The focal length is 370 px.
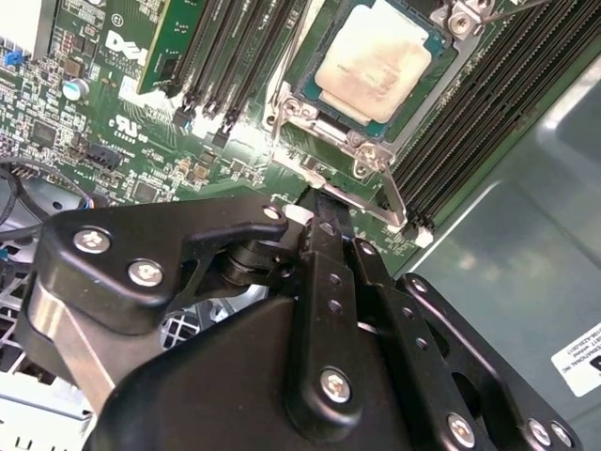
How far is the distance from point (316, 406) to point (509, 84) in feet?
0.609

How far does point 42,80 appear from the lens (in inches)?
7.12

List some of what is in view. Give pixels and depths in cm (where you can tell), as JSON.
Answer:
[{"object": "cpu cover", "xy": [286, 107], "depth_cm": 18.3}, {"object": "thin metal locking lever", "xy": [368, 206]}]

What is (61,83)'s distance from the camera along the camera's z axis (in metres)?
0.182

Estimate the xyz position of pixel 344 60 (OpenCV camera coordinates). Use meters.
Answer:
(0.021, -0.074, 0.168)

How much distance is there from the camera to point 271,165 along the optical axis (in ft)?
0.674

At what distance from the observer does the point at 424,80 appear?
6.94 inches

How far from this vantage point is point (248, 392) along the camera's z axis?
2.40 inches

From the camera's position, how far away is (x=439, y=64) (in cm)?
17.3

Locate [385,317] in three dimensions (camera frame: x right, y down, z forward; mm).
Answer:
(21, 23, 92)

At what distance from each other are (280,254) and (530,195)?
0.450 ft

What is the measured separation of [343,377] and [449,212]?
0.177 m

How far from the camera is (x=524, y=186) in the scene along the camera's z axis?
0.184m

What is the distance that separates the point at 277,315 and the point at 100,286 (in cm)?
3.6

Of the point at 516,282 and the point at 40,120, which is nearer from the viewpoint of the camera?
the point at 516,282

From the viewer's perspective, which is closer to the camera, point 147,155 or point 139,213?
point 139,213

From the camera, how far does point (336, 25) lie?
0.163 metres

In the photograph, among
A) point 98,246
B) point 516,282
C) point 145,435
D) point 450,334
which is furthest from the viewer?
point 516,282
